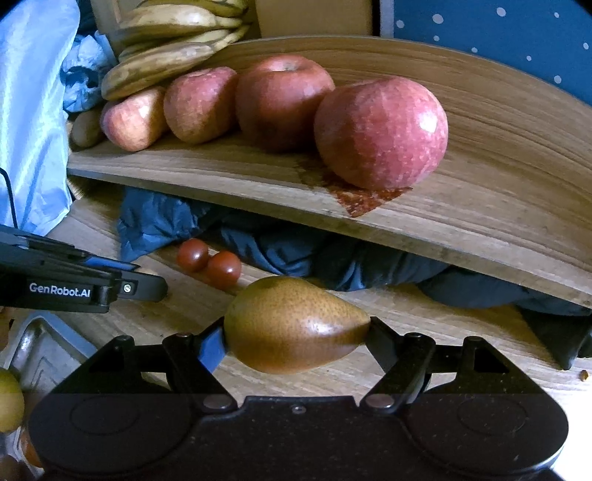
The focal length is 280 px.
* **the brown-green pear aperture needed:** 6 cm
